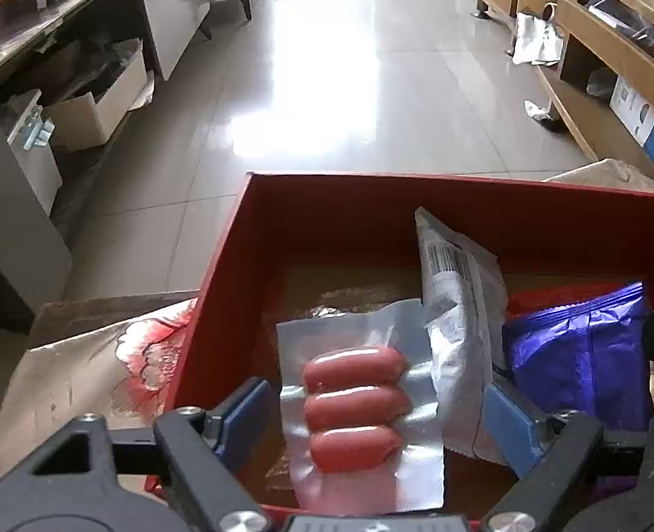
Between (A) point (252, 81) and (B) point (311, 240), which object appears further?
(A) point (252, 81)

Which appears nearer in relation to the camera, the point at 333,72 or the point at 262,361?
the point at 262,361

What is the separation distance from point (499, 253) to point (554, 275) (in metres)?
0.043

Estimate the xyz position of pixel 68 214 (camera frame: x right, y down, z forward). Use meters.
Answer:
(-0.387, -0.077, 0.601)

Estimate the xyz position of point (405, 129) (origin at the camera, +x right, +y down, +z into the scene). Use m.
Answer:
(0.159, -0.283, 0.906)

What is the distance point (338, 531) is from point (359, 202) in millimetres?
216

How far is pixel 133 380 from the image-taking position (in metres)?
0.255

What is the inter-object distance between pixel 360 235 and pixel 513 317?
103 mm

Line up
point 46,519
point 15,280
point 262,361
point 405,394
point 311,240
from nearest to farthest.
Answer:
point 46,519 < point 405,394 < point 262,361 < point 311,240 < point 15,280

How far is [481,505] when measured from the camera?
0.186m

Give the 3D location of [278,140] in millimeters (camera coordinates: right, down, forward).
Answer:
(-102, -257, 916)

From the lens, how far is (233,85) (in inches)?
43.97

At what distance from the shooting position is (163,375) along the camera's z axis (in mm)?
256

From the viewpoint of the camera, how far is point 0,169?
40.1cm

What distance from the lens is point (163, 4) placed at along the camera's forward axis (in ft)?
2.946

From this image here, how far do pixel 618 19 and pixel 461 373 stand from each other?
2.343ft

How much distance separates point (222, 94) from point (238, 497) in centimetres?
115.3

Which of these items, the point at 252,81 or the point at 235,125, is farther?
the point at 252,81

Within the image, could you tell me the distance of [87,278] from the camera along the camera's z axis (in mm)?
701

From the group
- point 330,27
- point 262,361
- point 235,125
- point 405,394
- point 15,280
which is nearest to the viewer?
point 405,394

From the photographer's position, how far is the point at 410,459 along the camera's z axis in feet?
0.531

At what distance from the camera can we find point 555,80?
774mm

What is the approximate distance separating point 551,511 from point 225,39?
1.585 metres
